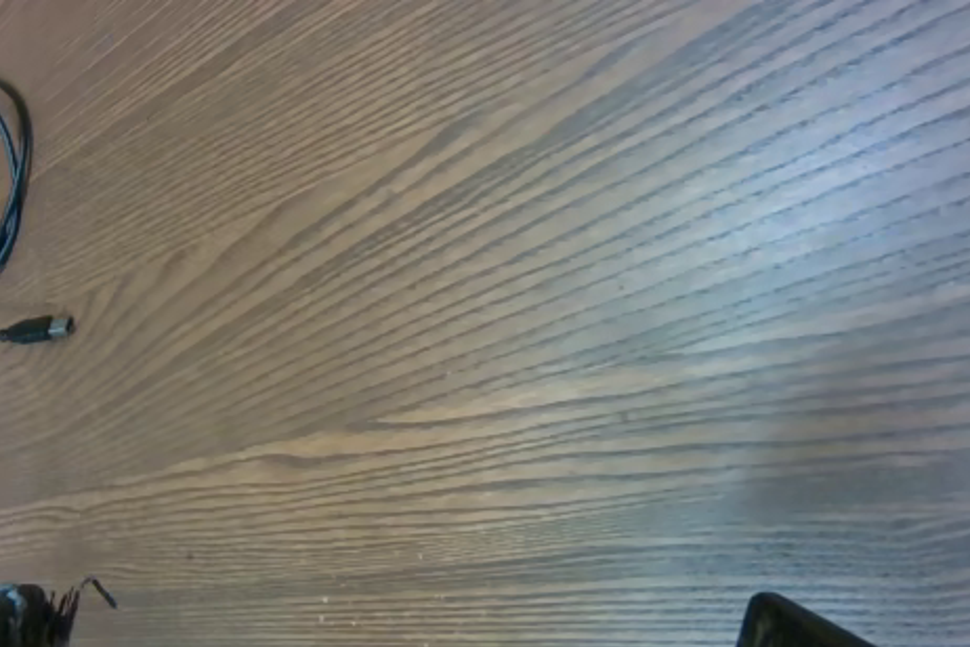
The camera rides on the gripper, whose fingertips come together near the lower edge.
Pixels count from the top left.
Quick check: fingertips to the plug at pixel (49, 326), along the approach axis, how far? Answer in millimeters.
Answer: 341 millimetres from the fingertips.
Left or right: where is the plug at pixel (49, 326) relative to the jaws?
Answer: Left!
